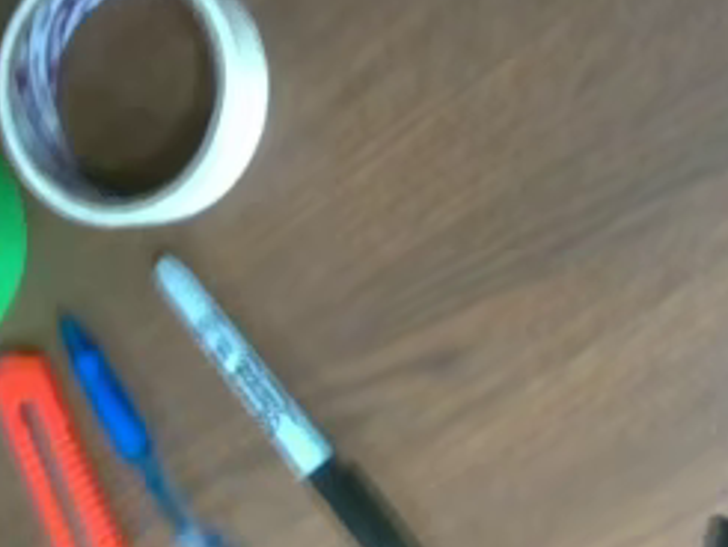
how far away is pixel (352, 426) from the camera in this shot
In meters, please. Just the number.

0.319

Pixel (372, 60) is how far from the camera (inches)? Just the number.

12.0

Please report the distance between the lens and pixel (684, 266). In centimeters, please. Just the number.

28.4

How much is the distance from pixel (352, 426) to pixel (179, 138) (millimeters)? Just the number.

113

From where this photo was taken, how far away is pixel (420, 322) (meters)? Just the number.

0.309

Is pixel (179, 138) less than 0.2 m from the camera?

No.

